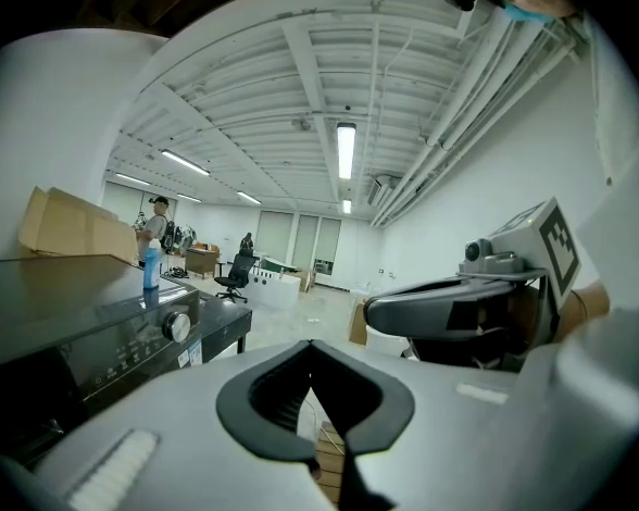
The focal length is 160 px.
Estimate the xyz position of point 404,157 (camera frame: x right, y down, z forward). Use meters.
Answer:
(1.271, -1.459, 2.099)

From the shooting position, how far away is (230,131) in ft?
6.418

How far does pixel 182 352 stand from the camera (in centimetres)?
27.3

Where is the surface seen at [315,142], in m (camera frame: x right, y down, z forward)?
(-0.041, -1.686, 2.191)

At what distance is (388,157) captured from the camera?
87.35 inches

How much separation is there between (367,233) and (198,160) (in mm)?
4800

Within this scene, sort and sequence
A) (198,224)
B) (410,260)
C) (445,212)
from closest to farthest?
1. (445,212)
2. (410,260)
3. (198,224)

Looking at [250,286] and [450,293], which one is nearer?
[450,293]

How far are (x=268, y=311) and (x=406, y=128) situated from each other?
3.487m

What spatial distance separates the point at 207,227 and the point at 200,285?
254.9cm

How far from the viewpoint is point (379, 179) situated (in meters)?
2.764

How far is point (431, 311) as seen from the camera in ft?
0.288

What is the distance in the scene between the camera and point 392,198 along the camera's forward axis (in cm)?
293.6

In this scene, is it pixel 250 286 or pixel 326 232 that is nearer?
pixel 250 286

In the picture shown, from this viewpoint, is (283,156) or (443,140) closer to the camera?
(443,140)

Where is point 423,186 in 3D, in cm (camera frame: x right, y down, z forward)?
(171.9, -114.6, 238.0)

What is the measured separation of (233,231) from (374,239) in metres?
4.439

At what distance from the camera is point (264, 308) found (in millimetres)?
2996

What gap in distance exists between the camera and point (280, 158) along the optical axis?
274.5 cm

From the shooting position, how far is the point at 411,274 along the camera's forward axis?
2.606 metres

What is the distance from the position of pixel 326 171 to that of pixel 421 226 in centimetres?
201.2

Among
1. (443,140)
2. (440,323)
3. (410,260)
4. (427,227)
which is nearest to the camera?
(440,323)

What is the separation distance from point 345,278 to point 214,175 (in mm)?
4666
